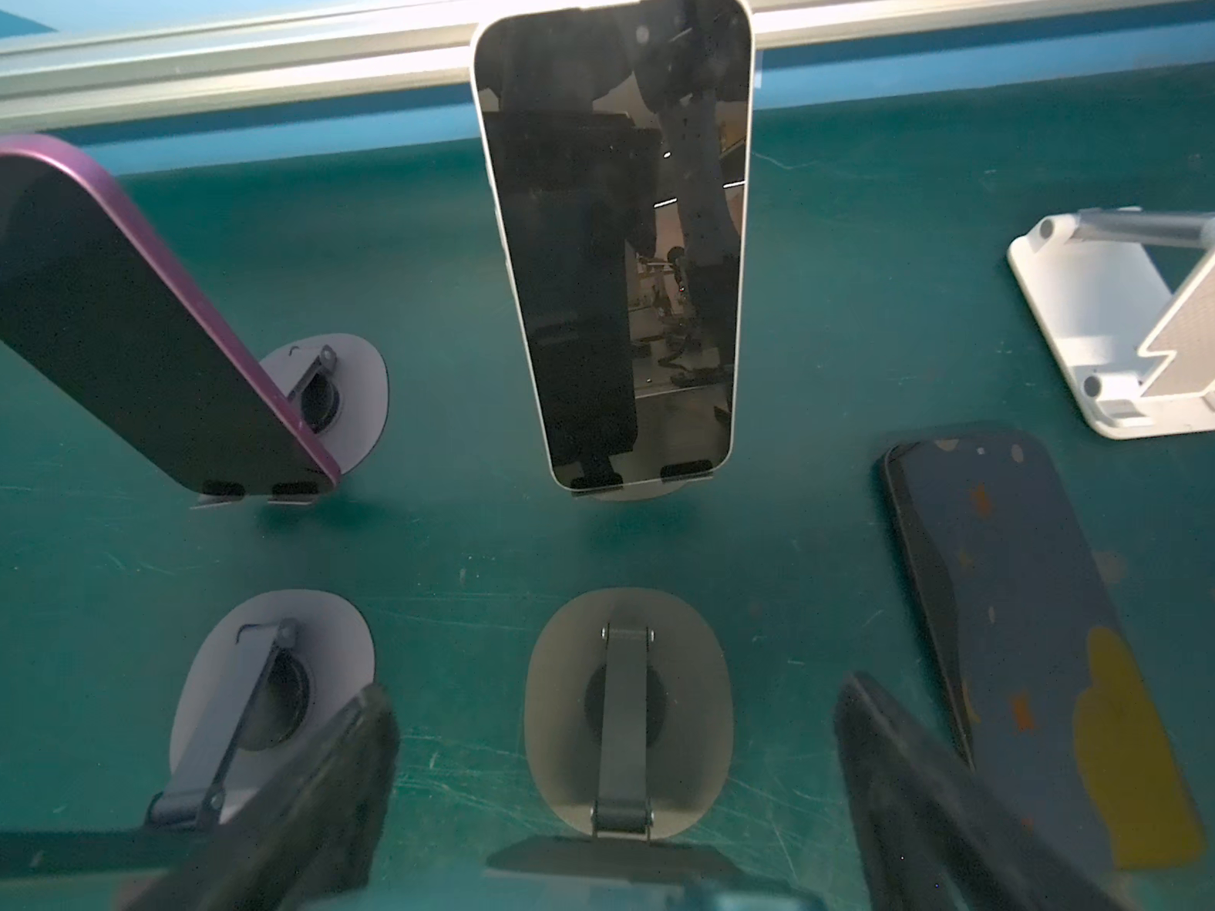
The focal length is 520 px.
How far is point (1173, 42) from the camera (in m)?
0.315
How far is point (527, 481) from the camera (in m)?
0.249
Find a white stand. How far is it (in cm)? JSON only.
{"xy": [1149, 350], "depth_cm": 21.2}
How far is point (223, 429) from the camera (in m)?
0.197
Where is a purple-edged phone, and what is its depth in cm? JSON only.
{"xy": [8, 219], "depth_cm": 13.2}
